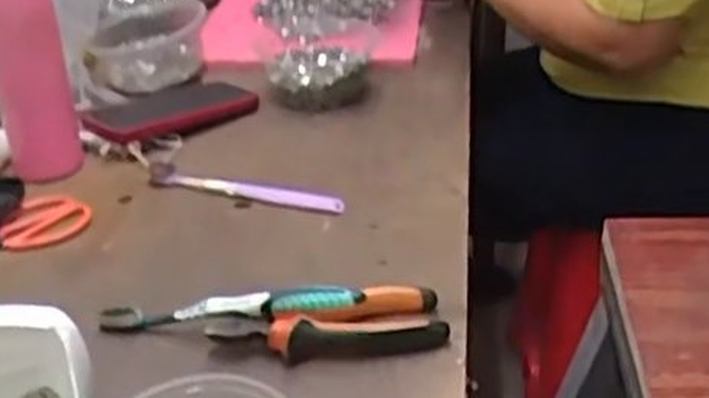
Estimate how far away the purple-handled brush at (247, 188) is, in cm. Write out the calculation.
Edges: (150, 172), (345, 206)
True size across the line of sight ≈ 17.1 cm
Size in the image = √((345 - 150)² + (206 - 172)²) = 198 px
Focal length ≈ 960 px
Distance = focal length × true size / size in the image = 960 × 17.1 / 198 = 82.9 cm
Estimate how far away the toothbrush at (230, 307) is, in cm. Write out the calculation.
Edges: (100, 322), (364, 294)
True size across the line of sight ≈ 17.7 cm
Size in the image = √((364 - 100)² + (322 - 294)²) = 265 px
Distance = focal length × true size / size in the image = 960 × 17.7 / 265 = 64.1 cm
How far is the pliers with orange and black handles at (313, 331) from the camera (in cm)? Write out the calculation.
Edges: (207, 336), (434, 316)
True size across the line of sight ≈ 15.0 cm
Size in the image = √((434 - 207)² + (336 - 316)²) = 228 px
Distance = focal length × true size / size in the image = 960 × 15.0 / 228 = 63.2 cm
